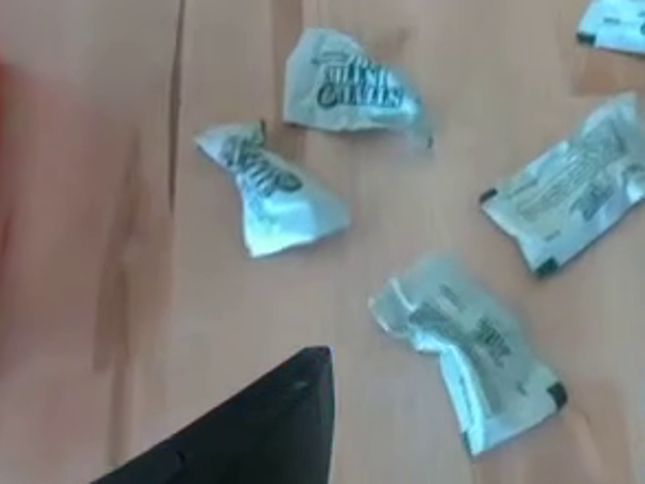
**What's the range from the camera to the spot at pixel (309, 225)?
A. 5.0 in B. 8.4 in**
B

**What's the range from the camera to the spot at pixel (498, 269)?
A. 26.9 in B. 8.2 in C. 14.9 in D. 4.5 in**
B

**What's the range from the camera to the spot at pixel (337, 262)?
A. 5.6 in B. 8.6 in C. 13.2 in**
B

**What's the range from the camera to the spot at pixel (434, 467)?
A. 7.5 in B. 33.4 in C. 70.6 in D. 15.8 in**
A

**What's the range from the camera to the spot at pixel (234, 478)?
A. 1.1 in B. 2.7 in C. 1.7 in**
B

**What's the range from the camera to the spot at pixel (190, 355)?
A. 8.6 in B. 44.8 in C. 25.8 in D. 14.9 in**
A

